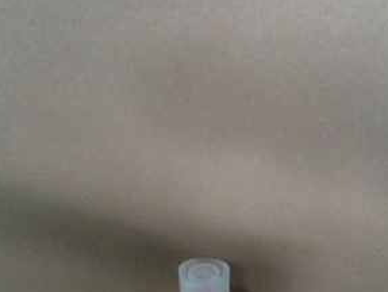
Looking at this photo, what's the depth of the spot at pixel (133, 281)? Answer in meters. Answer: Looks like 0.167 meters.
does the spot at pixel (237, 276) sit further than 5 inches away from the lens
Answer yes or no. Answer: Yes
